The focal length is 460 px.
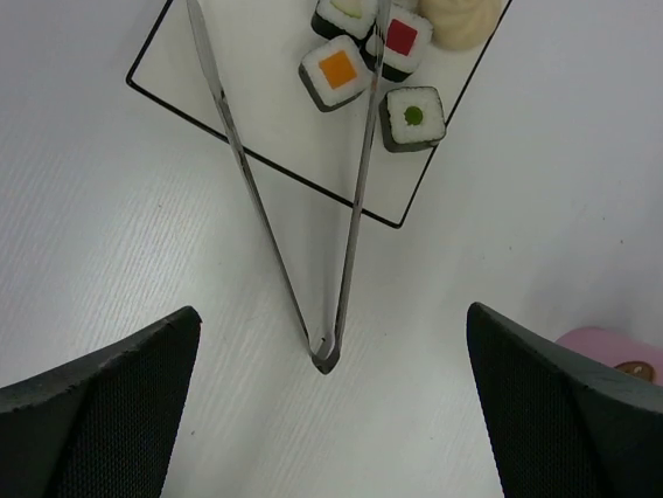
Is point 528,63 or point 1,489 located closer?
point 1,489

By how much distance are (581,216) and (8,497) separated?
444 mm

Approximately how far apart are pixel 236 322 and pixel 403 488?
0.675 feet

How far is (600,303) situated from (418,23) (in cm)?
29.7

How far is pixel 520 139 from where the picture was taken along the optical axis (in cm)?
39.1

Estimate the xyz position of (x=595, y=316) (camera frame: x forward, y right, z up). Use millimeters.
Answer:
(420, 246, -63)

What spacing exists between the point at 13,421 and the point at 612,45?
1.630 ft

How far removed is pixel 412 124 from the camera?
336 mm

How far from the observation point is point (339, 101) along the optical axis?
1.082 ft

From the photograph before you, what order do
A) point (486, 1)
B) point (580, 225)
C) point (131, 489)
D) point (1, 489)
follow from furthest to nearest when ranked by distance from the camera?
point (580, 225), point (486, 1), point (131, 489), point (1, 489)

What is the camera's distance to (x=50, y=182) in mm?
314

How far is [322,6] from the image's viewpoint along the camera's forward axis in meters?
0.316

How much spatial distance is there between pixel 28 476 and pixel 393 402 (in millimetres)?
343

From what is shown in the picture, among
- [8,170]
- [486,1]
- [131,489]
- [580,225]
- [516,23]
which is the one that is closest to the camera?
[131,489]

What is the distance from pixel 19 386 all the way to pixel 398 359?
0.323m

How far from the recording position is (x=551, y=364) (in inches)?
3.68

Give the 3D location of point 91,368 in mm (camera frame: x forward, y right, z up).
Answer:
(92, -49, -24)

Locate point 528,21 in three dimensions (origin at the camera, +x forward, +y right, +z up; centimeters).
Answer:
(38.6, 16.6, 19.2)

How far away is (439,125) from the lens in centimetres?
33.9

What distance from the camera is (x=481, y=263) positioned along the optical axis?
1.282ft

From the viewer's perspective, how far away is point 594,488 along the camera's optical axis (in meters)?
0.075

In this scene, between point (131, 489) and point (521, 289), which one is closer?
point (131, 489)

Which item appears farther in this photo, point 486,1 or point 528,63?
point 528,63
